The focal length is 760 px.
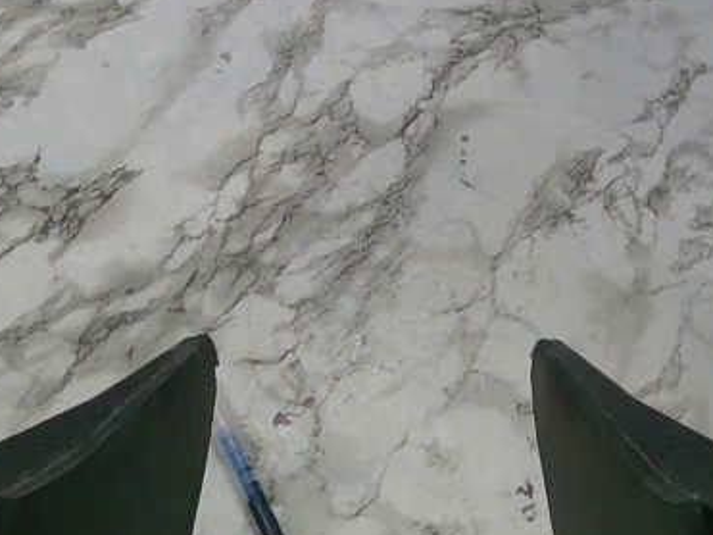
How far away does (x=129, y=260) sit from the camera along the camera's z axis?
0.425 meters

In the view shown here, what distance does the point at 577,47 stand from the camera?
0.562m

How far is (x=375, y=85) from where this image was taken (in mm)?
511

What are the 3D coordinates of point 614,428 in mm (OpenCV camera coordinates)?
(33, 21, 95)

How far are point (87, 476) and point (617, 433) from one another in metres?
0.065

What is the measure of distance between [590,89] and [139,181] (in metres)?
0.325

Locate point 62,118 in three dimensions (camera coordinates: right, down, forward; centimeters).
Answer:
(-17.5, -8.9, 46.0)

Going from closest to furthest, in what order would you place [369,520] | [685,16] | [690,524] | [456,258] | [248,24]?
[690,524]
[369,520]
[456,258]
[248,24]
[685,16]

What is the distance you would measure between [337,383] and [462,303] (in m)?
0.091

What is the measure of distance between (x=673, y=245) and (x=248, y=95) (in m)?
0.298

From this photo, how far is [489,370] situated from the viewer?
42.9 centimetres

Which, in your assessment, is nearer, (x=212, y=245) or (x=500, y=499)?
(x=500, y=499)

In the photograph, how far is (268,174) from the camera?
46.5 cm

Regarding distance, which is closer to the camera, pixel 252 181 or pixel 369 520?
pixel 369 520

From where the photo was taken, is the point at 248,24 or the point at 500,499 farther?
the point at 248,24

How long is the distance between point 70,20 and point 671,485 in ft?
1.656

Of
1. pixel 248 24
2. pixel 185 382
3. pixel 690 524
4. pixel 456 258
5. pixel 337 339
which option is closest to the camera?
pixel 690 524

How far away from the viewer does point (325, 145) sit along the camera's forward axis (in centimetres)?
48.2

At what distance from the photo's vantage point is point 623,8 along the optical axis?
59.2 cm

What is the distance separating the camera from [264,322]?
16.54 inches

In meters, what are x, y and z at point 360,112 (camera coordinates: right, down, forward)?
(0.003, -0.102, 0.499)

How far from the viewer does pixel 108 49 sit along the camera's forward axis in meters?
0.488

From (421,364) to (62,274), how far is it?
201 mm
